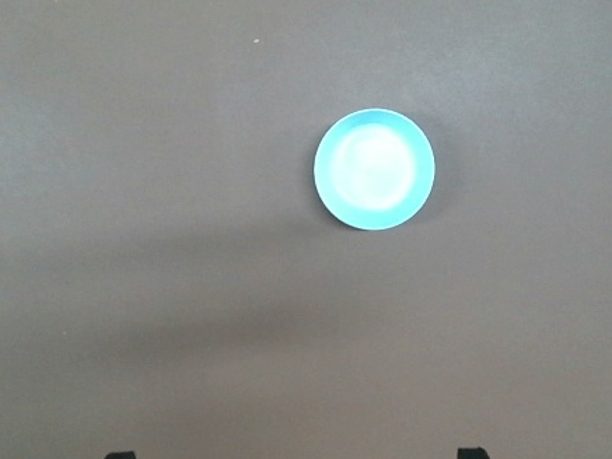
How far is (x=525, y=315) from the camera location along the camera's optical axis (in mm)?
595

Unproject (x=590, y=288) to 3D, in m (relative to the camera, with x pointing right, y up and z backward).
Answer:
(0.318, -0.066, -0.586)

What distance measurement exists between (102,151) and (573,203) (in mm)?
515

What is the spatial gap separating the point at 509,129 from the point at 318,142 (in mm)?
203

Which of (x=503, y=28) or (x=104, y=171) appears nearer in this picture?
(x=503, y=28)

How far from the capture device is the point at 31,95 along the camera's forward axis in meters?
0.60

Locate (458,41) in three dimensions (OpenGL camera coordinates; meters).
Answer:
(0.158, 0.195, -0.564)

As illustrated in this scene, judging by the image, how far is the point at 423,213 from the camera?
0.59m

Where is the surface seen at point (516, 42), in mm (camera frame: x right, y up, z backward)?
(217, 193, -559)

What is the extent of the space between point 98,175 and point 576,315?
0.55m

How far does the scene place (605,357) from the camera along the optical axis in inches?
23.41

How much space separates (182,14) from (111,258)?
273mm

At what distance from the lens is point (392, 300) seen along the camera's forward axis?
60.3cm

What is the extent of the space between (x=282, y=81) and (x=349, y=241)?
7.25 inches

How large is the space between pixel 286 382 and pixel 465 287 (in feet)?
0.76

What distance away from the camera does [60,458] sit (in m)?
0.65

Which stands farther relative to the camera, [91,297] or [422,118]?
[91,297]

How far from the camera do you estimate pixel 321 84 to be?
1.899ft

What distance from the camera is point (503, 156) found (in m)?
0.58

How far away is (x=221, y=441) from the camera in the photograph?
0.64 m
